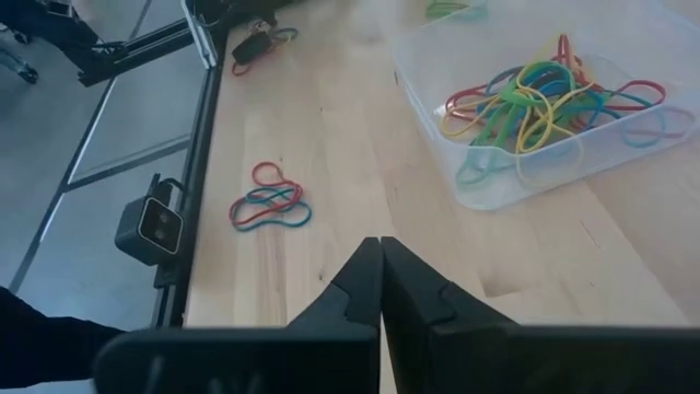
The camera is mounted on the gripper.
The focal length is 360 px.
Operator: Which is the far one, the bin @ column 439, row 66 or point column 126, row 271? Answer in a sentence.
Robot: I think point column 126, row 271.
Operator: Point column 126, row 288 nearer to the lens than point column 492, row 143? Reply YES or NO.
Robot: NO
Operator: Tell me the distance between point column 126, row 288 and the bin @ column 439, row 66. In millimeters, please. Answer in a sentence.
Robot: I get 1530mm.
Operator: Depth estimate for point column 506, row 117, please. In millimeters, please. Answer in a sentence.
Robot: The depth is 280mm.
